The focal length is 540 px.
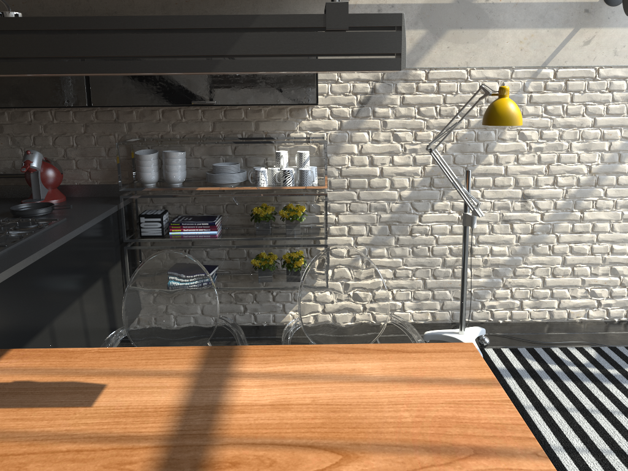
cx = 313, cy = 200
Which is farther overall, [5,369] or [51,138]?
[51,138]

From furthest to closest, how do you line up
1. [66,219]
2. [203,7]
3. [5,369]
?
[203,7]
[66,219]
[5,369]

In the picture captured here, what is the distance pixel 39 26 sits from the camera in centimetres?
114

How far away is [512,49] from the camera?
341 cm

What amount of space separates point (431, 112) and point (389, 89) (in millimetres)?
310

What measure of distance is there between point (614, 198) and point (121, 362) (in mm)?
3254

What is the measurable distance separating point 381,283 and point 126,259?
182 centimetres

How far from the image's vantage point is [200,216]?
3522 mm

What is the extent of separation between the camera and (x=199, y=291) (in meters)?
2.21

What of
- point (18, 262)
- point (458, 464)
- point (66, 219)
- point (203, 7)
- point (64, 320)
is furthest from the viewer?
point (203, 7)

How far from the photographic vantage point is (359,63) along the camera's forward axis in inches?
45.8

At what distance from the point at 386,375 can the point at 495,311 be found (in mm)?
2360

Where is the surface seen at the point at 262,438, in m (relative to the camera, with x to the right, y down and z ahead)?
(-0.13, 0.59, 1.36)

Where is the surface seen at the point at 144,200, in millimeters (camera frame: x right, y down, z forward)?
(-1111, 4, 3555)

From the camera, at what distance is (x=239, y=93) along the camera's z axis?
3.07m

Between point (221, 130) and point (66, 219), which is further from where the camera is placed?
point (221, 130)

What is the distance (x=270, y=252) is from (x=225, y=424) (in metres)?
2.16

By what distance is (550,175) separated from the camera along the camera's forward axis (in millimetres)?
3576

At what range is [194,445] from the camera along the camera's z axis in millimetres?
1331

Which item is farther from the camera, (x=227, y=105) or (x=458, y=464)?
(x=227, y=105)

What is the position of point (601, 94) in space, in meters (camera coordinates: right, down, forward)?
(1.84, -0.68, 3.47)

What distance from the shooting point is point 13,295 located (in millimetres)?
2140

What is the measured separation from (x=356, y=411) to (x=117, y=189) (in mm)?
2585
